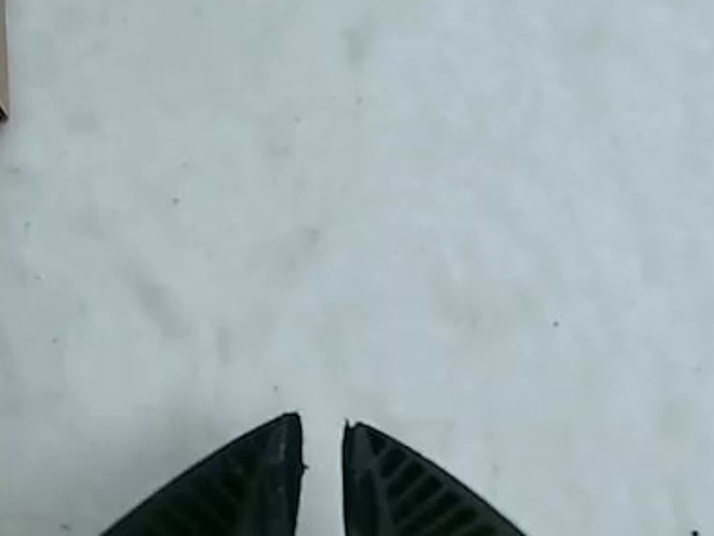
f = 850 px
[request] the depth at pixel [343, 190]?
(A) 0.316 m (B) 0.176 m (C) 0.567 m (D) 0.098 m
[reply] B
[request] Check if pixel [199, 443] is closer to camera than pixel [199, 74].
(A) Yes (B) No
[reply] A
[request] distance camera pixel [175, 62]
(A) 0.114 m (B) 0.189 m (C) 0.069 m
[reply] B
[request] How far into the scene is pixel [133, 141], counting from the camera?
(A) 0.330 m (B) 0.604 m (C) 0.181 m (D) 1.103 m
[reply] C
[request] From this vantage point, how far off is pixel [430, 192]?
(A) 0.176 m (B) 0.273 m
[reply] A
